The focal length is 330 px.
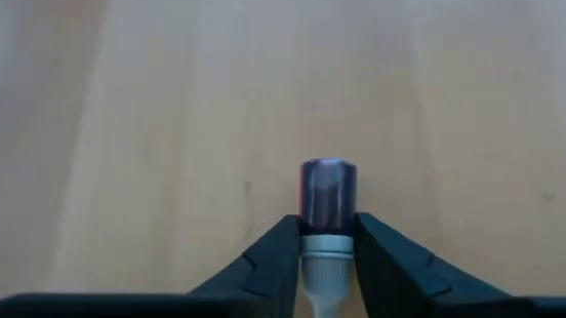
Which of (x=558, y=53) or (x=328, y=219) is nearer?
(x=328, y=219)

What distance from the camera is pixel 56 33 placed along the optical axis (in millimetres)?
172

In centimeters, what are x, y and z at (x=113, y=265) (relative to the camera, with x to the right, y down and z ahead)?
(-6.2, 3.9, 12.2)

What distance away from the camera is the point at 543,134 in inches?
4.46

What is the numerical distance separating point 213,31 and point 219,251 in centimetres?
10.0

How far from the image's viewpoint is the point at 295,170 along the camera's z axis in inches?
4.89

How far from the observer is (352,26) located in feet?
0.473

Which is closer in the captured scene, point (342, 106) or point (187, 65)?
point (342, 106)

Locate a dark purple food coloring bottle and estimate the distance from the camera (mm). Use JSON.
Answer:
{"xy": [327, 198], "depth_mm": 98}

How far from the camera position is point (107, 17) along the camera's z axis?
0.560 ft

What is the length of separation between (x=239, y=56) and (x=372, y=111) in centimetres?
6.3

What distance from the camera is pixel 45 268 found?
0.126 metres

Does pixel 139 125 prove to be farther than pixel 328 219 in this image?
Yes

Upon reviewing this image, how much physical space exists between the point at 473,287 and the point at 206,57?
0.440ft

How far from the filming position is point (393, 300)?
75 millimetres

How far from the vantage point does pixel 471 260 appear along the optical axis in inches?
4.04

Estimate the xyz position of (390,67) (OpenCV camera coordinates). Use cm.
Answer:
(4.3, -3.7, 13.4)

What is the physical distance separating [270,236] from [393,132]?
65mm
